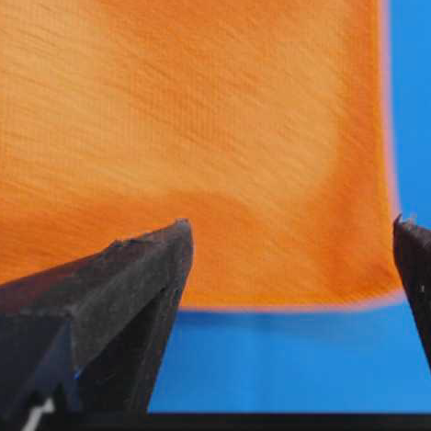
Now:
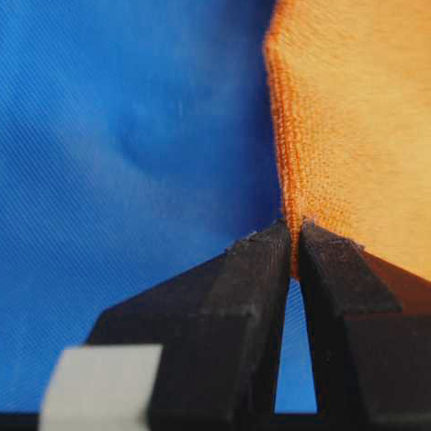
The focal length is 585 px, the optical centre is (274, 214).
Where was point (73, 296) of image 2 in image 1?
out of view
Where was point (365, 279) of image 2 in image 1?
on the gripper
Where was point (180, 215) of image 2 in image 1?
out of view
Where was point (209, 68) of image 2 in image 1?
out of view
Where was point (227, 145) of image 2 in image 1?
out of view
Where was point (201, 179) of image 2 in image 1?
out of view
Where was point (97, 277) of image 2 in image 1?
out of view
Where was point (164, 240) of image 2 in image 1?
out of view
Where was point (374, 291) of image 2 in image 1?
on the gripper
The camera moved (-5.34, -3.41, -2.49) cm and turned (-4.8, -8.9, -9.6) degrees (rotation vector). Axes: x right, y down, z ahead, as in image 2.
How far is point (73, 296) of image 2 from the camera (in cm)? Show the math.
In image 1: out of view, so can't triangulate
Estimated depth ≈ 21.3 cm
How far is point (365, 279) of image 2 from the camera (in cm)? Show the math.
In image 1: it moves with the camera, so can't triangulate
Estimated depth ≈ 9.7 cm
